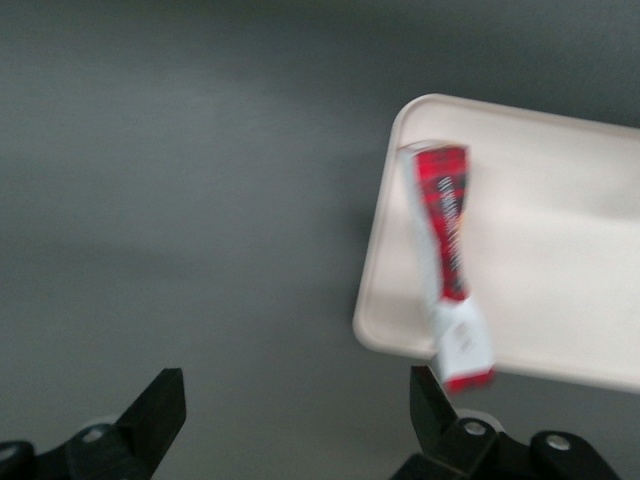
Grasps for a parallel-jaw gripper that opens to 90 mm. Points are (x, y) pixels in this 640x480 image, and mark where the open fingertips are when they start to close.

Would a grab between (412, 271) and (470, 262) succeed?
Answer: Yes

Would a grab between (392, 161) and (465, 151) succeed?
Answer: No

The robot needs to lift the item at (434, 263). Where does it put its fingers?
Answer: [[415, 274], [468, 264]]

